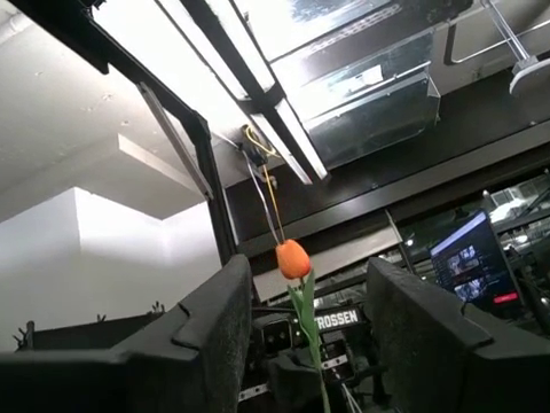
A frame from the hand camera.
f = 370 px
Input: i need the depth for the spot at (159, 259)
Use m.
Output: 3.58
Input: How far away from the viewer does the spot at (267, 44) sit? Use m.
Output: 2.14
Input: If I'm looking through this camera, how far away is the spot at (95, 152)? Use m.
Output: 2.99
